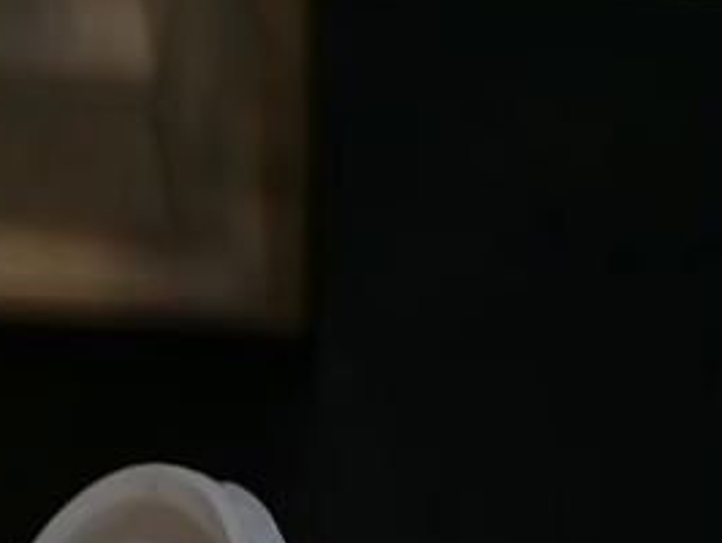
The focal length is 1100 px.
closer to camera (point x=66, y=522 vs point x=202, y=481) - point x=202, y=481
est. distance point x=66, y=522 to point x=31, y=50 - 12 in
larger camera distance point x=31, y=50 or point x=90, y=509 - point x=31, y=50
point x=245, y=80 z-depth - 17 in
depth at point x=286, y=44 - 16 in
